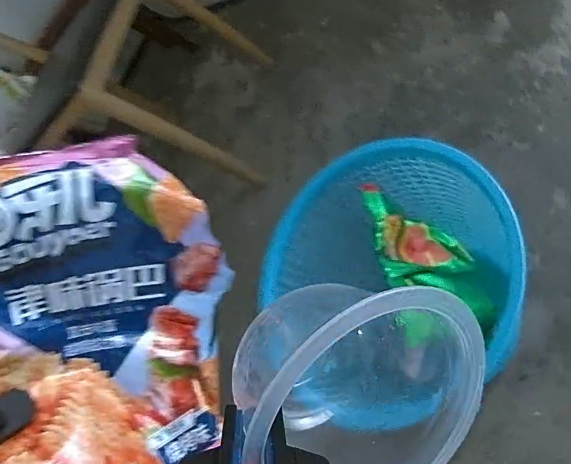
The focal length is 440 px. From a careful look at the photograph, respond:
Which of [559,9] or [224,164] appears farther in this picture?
[224,164]

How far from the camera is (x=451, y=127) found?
55.7 cm

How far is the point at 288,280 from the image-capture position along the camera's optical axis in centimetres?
43.0

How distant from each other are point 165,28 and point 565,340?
1.292 meters

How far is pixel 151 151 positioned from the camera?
3.875ft

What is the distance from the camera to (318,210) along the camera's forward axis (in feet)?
1.343

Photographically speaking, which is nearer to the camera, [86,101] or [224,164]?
[86,101]

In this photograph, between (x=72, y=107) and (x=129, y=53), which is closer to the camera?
(x=72, y=107)

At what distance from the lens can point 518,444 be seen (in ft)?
1.190

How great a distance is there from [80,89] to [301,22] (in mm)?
536

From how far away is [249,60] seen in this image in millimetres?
976

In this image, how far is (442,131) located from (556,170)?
17.3 cm

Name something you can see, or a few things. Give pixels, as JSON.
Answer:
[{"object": "blue basket", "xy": [514, 247]}, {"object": "green wrapper", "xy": [424, 254]}, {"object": "clear plastic bowl", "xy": [359, 388]}]

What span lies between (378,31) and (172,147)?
614mm

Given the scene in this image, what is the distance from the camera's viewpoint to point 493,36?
55.1 cm

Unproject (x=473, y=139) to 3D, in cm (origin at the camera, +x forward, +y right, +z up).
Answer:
(52.8, 24.5, 13.0)

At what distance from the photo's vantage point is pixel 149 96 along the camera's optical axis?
133.7 centimetres

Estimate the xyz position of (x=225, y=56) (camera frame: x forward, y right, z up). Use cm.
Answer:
(107.2, -14.9, 46.8)
